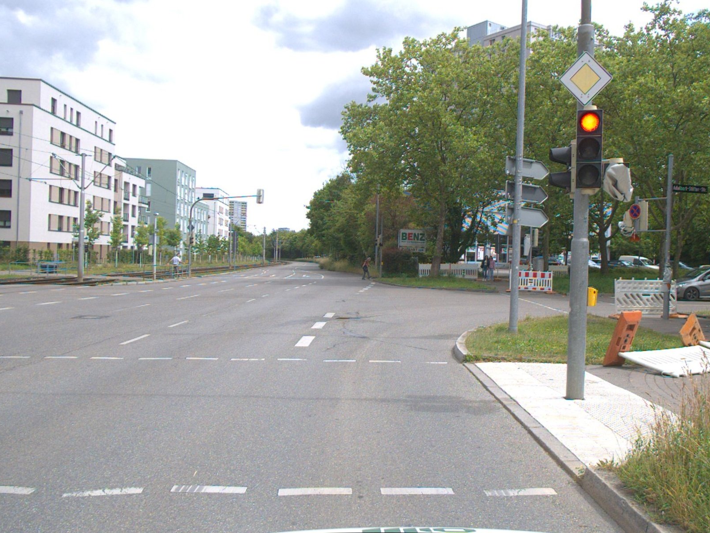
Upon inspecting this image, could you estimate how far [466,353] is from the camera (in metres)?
11.0

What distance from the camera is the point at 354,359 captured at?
11.1 metres

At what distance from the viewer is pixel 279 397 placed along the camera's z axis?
26.8 feet

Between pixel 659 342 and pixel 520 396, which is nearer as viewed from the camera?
pixel 520 396

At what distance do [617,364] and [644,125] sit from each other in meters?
30.7

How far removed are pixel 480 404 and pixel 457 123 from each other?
38866 mm

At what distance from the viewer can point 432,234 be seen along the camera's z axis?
53.7m

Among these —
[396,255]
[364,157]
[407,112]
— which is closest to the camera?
[364,157]

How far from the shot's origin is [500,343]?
39.6ft

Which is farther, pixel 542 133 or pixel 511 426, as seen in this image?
pixel 542 133

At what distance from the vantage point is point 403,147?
48140 mm

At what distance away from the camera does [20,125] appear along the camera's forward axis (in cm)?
7120

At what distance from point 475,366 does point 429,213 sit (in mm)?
39678

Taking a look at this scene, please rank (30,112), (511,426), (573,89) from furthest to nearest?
(30,112), (573,89), (511,426)

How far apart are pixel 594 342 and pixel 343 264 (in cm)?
6588

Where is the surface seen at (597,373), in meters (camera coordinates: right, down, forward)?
(3.41, 1.43, 9.95)

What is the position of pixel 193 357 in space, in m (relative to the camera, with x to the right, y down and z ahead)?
(-2.49, 1.33, 11.13)

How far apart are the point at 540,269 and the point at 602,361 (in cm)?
3244

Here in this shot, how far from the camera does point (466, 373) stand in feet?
32.2

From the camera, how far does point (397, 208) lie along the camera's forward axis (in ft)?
168

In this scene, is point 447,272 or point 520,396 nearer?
point 520,396

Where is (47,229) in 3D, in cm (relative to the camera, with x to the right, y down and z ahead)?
(-3167, -361, 7505)

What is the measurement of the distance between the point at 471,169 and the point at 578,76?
110 feet
